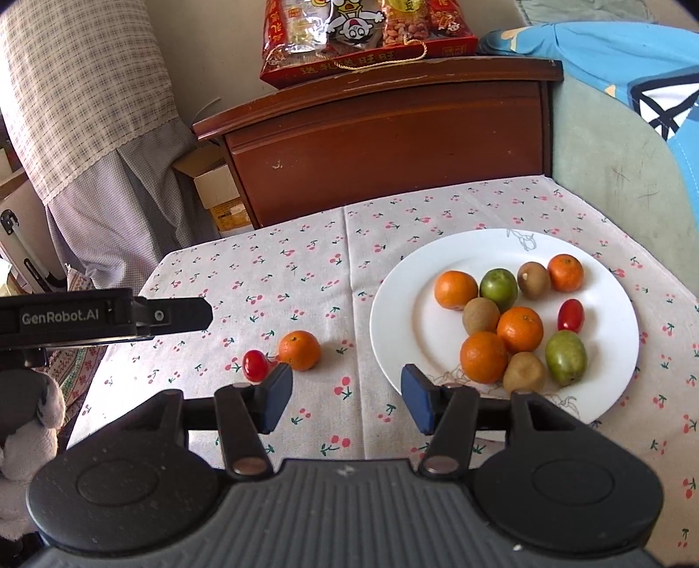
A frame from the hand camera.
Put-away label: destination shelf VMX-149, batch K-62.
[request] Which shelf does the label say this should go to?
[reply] It should go to shelf VMX-149.
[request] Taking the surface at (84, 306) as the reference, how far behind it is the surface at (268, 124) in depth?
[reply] 277 mm.
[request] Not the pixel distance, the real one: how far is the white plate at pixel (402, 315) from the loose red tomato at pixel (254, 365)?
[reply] 115 mm.
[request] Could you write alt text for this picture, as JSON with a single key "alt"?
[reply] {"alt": "A black gripper over a table with a cherry-patterned cloth, where a white plate holds orange, green, brown and red produce, with one orange fruit and one red one beside it."}
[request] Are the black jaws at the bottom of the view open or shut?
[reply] Open, with a wide gap
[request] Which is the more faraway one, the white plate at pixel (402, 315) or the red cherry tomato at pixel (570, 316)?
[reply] The white plate.
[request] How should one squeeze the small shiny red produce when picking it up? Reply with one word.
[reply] Gently
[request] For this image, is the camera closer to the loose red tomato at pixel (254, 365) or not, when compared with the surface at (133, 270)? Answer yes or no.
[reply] Yes.
